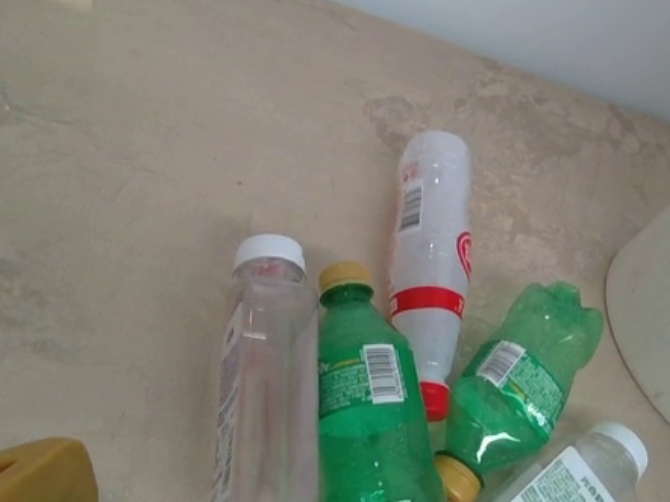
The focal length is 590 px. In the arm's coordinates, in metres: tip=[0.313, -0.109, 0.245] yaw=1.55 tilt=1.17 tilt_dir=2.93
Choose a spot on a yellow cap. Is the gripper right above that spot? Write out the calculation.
Yellow cap: pixel (463, 486)
Where the gripper would land: below the picture
Gap right in the picture: about 0.135 m
Gap up in the picture: about 0.065 m
Picture right, in the arm's axes = (cos(yaw), sin(yaw)) = (cos(1.55), sin(1.55)) = (0.021, 1.000)
Picture up, in the arm's axes = (-sin(yaw), cos(yaw)) = (-1.000, 0.021)
Move = gap right * picture right + gap up * picture up = 0.135 * (0.021, 1.000) + 0.065 * (-1.000, 0.021) = (-0.062, 0.136) m
Goal = tip + move = (0.313, -0.109) + (-0.062, 0.136) = (0.251, 0.027) m
Distance to move = sqrt((-0.062)^2 + 0.136^2) = 0.149 m
Lined up (within 0.02 m)? 0.149 >= 0.02, so no
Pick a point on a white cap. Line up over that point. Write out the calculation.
White cap: pixel (259, 246)
Where the gripper would land: below the picture
Gap right in the picture: about 0.004 m
Gap up in the picture: about 0.172 m
Picture right, in the arm's axes = (cos(yaw), sin(yaw)) = (cos(1.55), sin(1.55)) = (0.021, 1.000)
Picture up, in the arm's axes = (-sin(yaw), cos(yaw)) = (-1.000, 0.021)
Move = gap right * picture right + gap up * picture up = 0.004 * (0.021, 1.000) + 0.172 * (-1.000, 0.021) = (-0.172, 0.008) m
Goal = tip + move = (0.313, -0.109) + (-0.172, 0.008) = (0.141, -0.101) m
Distance to move = sqrt((-0.172)^2 + 0.008^2) = 0.172 m
Lined up before moving (within 0.02 m)? 0.172 >= 0.02, so no
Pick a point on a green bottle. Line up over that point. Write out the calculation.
Green bottle: pixel (510, 395)
Where the gripper would land: below the picture
Gap right in the picture: about 0.158 m
Gap up in the picture: about 0.112 m
Picture right, in the arm's axes = (cos(yaw), sin(yaw)) = (cos(1.55), sin(1.55)) = (0.021, 1.000)
Picture up, in the arm's axes = (-sin(yaw), cos(yaw)) = (-1.000, 0.021)
Move = gap right * picture right + gap up * picture up = 0.158 * (0.021, 1.000) + 0.112 * (-1.000, 0.021) = (-0.109, 0.160) m
Goal = tip + move = (0.313, -0.109) + (-0.109, 0.160) = (0.204, 0.051) m
Distance to move = sqrt((-0.109)^2 + 0.160^2) = 0.194 m
Lined up before moving (within 0.02 m)? 0.194 >= 0.02, so no
